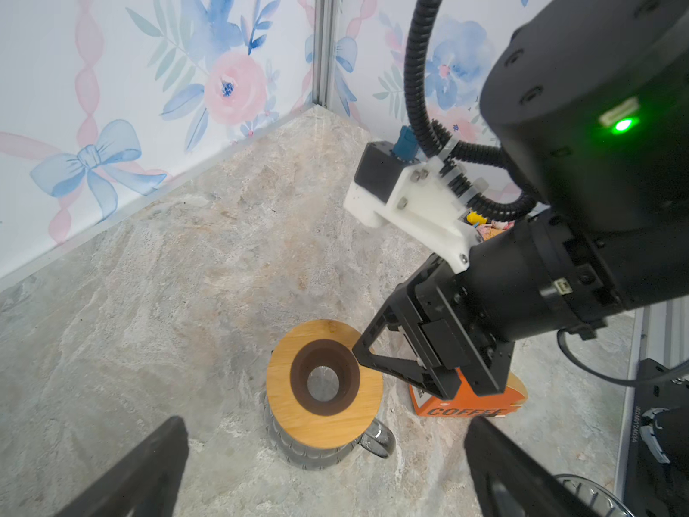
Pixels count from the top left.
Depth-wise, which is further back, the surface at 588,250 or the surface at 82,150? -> The surface at 82,150.
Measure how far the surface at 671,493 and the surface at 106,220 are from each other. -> Around 807 millimetres.
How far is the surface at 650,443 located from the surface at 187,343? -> Around 561 millimetres.
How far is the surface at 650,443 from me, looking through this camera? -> Around 352 millimetres.
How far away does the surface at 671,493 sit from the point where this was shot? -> Around 328 millimetres.
